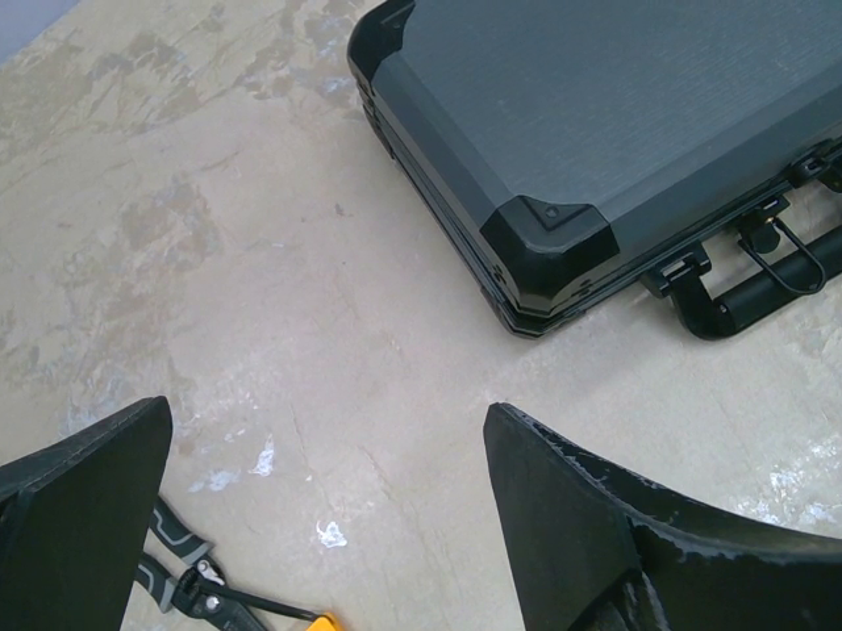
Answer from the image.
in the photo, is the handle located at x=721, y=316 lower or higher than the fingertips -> higher
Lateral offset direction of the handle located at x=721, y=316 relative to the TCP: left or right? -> right
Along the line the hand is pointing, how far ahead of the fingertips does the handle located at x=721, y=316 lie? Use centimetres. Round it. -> 15 centimetres
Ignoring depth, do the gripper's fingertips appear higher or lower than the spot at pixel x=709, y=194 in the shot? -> lower
